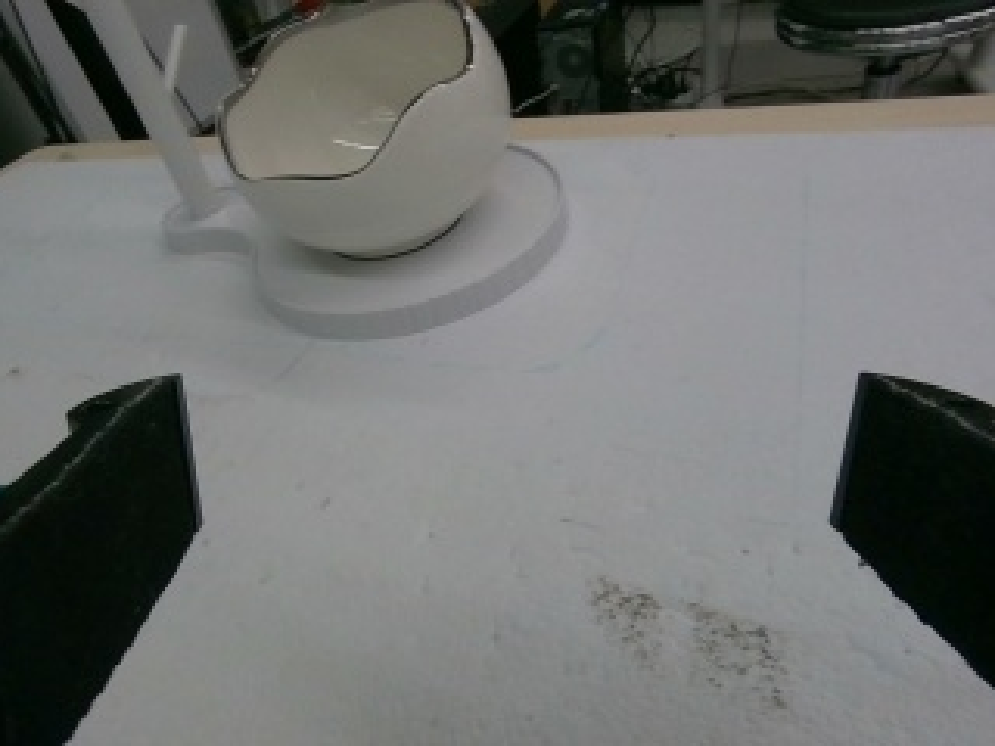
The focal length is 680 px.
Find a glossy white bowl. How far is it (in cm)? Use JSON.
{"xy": [365, 119], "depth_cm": 36.5}
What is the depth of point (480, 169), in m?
0.302
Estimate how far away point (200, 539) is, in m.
0.243
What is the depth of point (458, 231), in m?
0.334
